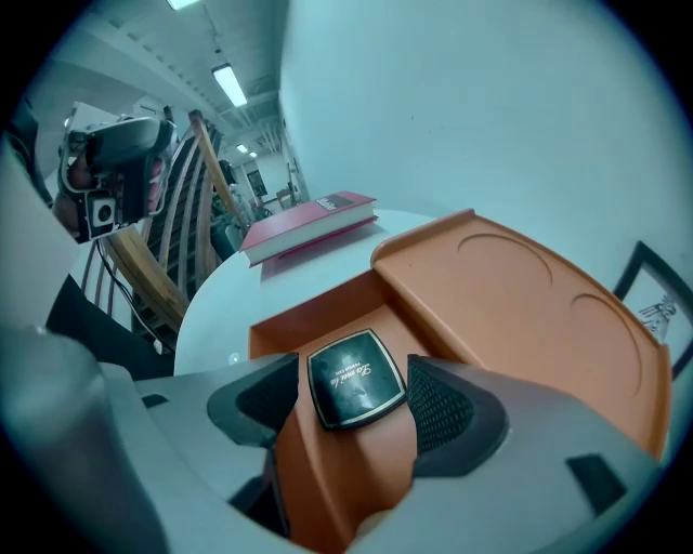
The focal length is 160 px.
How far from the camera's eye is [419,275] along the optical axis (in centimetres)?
11.3

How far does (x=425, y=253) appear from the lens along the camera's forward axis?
128mm

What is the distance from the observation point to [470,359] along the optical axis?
6.7cm

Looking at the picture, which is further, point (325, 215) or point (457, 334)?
point (325, 215)

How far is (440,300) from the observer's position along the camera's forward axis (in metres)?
0.10

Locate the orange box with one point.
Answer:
(509, 293)

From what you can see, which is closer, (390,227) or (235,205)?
(390,227)

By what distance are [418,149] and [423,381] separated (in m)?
0.45

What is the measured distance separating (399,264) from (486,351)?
3.27 inches

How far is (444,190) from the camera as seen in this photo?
0.993ft

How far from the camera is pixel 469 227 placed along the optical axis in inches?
5.51

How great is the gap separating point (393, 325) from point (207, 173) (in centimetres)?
282.9

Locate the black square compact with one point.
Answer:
(356,376)

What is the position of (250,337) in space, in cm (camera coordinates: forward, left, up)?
(11.9, 7.9, -5.0)

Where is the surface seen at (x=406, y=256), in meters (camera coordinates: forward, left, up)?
(0.129, -0.049, 0.016)

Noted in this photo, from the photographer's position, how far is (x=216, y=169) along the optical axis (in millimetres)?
1680

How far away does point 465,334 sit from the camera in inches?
2.98

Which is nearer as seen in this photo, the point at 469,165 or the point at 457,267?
the point at 457,267

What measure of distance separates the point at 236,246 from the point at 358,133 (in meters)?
1.96
